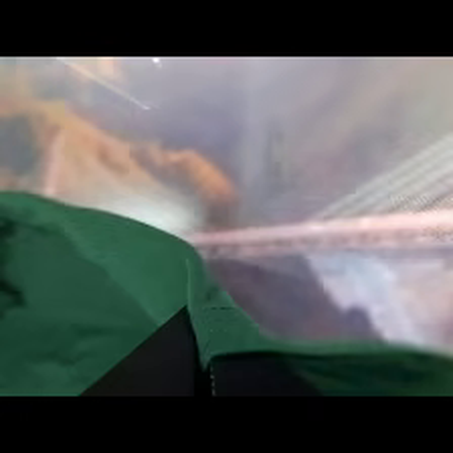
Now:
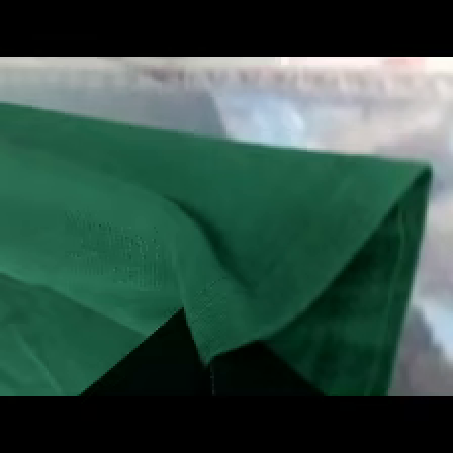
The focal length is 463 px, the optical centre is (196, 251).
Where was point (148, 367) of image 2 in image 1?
on the gripper
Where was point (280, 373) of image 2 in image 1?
on the gripper
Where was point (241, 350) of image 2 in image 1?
on the gripper
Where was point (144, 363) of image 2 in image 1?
on the gripper
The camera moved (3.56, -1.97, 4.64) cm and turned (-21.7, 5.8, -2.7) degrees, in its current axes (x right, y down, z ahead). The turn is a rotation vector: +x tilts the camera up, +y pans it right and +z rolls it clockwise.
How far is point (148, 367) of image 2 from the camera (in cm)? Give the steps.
In image 1: it moves with the camera, so can't triangulate
Depth ≈ 13.3 cm
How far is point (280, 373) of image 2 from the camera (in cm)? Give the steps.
In image 1: it moves with the camera, so can't triangulate
Depth ≈ 13.1 cm
